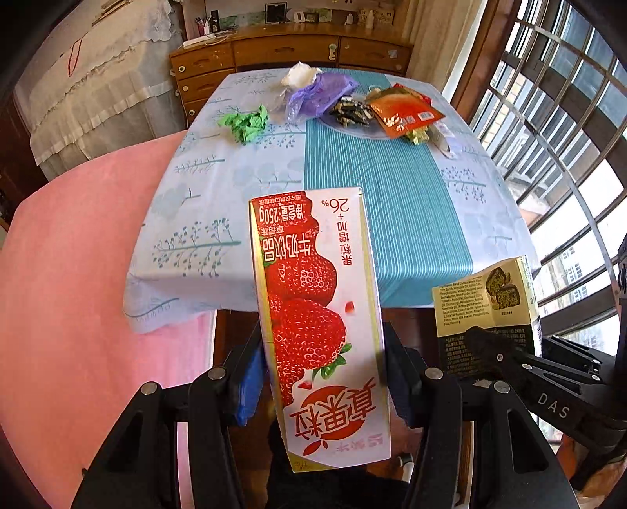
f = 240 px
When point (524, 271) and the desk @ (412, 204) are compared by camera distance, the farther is the desk @ (412, 204).
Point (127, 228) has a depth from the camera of 17 inches.
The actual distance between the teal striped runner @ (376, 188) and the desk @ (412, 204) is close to 2 inches.
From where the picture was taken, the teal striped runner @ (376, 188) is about 13 inches away.
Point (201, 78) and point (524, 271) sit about 56 inches from each other.
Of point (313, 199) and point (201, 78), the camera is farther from point (201, 78).
